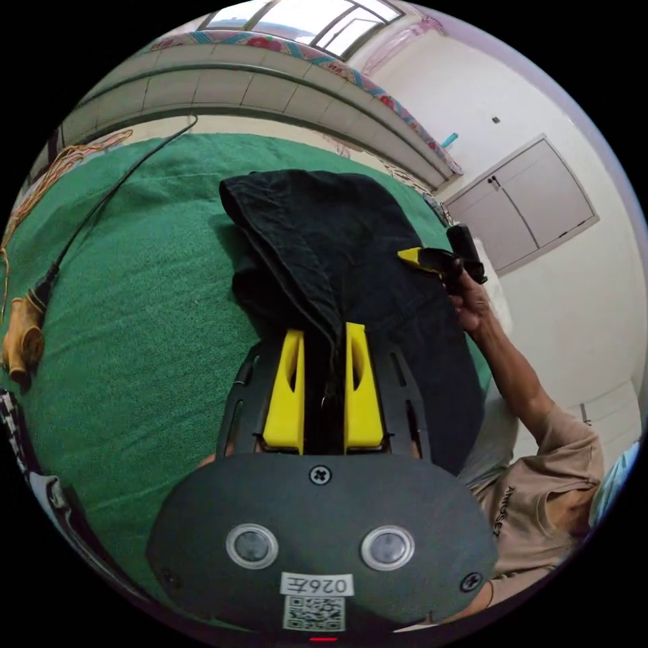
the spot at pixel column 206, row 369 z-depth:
123 mm.
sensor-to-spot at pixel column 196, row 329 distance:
126 mm.
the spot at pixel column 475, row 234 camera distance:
1634 mm.
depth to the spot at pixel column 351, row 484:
44 mm.
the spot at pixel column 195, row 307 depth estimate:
130 mm.
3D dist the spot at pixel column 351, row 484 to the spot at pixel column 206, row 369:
126 mm.
